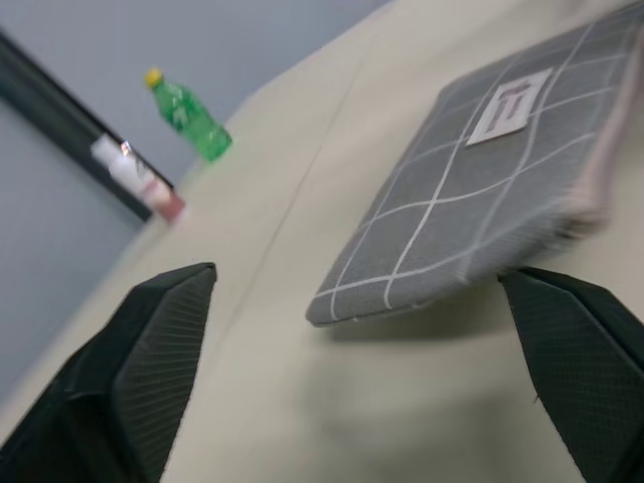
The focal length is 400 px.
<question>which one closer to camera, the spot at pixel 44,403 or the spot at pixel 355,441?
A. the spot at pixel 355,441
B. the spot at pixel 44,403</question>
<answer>B</answer>
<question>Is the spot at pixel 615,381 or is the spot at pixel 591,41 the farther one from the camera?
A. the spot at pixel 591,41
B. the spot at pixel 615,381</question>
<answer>A</answer>
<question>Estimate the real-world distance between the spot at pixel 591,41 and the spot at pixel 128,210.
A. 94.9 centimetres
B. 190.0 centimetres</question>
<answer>A</answer>
